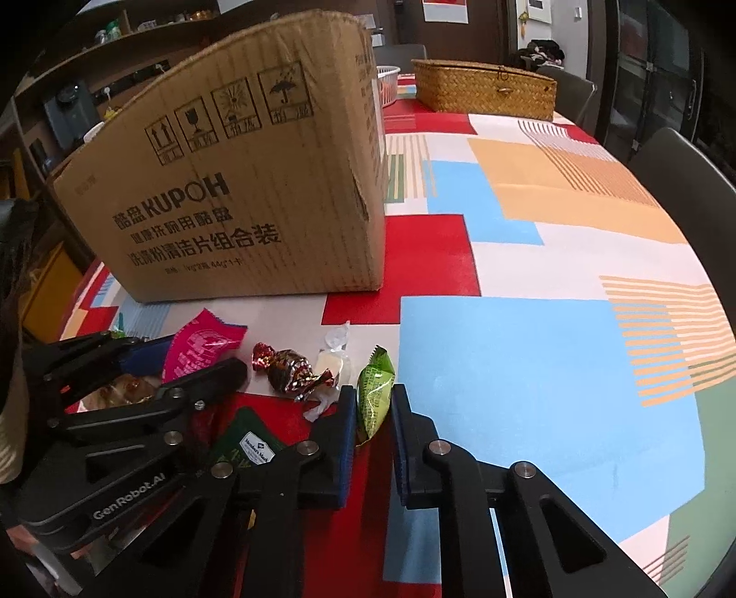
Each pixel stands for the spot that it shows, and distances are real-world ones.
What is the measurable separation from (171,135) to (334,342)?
13.8cm

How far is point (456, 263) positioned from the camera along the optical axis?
7.10 inches

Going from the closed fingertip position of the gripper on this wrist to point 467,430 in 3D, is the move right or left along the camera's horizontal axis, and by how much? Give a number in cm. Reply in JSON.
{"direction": "right", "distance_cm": 4.4}

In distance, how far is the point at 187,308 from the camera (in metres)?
0.192

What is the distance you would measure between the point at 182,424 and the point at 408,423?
86 millimetres

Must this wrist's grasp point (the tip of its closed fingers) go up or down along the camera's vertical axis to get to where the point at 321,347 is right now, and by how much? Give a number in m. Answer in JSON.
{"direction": "up", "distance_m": 0.019}

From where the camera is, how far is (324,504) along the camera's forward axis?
6.4cm

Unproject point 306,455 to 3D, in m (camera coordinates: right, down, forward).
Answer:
(-0.019, 0.040, 0.074)

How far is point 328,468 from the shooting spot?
0.072 m

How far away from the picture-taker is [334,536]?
0.100m

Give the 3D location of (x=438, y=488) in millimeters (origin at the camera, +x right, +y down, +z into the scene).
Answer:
(18, 47, 67)

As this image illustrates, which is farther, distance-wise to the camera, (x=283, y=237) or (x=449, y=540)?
(x=283, y=237)

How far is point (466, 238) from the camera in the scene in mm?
193

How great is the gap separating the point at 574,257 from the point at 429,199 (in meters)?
0.130

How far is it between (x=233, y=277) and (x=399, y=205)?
0.471 feet

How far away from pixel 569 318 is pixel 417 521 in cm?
14.3

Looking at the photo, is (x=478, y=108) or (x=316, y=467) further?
(x=478, y=108)

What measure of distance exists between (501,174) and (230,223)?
0.256 meters

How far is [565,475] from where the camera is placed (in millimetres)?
98

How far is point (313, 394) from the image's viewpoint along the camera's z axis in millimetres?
137

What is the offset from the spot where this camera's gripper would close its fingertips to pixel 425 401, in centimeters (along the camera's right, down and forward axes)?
(2.5, 0.5, 0.4)

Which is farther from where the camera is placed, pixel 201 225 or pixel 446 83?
pixel 446 83

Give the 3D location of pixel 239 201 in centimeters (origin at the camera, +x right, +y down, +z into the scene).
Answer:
(-6.2, -5.4, 11.6)

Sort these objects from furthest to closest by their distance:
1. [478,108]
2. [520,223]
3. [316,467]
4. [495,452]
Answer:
1. [478,108]
2. [520,223]
3. [495,452]
4. [316,467]

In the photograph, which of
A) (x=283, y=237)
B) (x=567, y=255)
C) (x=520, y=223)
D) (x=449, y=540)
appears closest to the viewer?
(x=449, y=540)

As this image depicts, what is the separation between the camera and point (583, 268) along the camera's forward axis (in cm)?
16.4

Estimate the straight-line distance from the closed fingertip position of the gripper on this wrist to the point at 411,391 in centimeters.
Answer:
2.0
